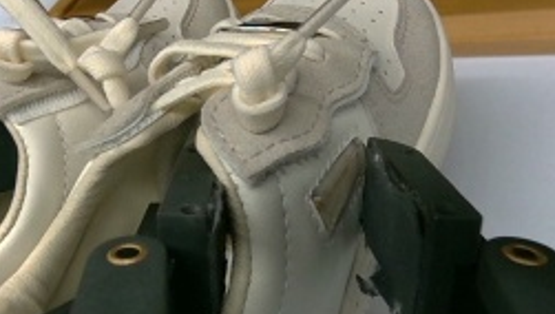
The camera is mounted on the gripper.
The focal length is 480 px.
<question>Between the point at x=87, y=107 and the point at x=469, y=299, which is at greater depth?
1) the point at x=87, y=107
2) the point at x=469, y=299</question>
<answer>1</answer>
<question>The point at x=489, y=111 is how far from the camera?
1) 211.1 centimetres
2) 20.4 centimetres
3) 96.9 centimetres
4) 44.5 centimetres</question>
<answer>2</answer>
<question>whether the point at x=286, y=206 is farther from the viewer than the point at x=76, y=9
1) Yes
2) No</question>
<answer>2</answer>
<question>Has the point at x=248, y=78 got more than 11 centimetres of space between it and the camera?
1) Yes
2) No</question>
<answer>2</answer>
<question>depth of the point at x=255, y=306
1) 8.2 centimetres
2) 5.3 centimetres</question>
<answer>1</answer>
